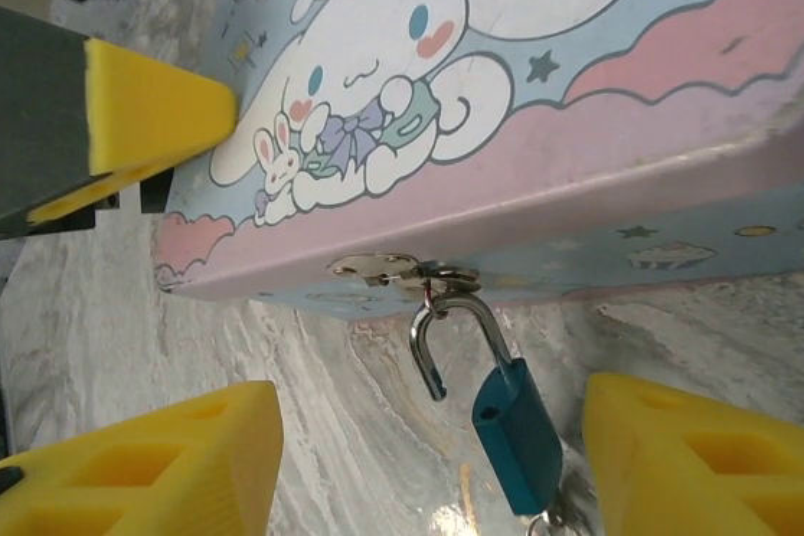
If I stand where the camera is, which way do I move my hand to go from the hasp at pixel (x=392, y=268) to the teal padlock at pixel (x=517, y=438), left or right? Format: JSON
=> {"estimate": "right"}
When the hasp at pixel (x=392, y=268) is spotted after the teal padlock at pixel (x=517, y=438) during a straight side-to-side glance across the photo, toward which side, left or right, is the glance moving? Format: JSON
=> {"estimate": "left"}
